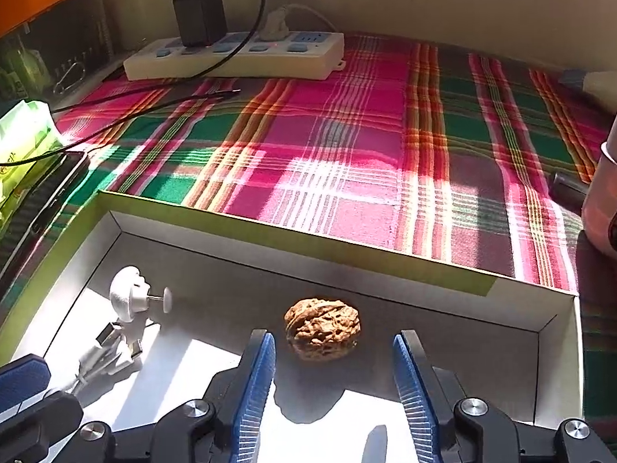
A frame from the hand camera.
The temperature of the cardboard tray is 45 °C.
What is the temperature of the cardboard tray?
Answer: 45 °C
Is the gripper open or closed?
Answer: It is open.
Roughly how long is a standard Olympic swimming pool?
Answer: An Olympic swimming pool is 50 metres long.
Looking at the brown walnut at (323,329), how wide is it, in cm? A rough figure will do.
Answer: Around 3 cm
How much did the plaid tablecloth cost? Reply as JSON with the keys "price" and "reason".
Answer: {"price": null, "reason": "The price can't be told from the photo."}
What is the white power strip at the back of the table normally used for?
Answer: It is used to supply electricity to several plugged-in devices from one outlet.
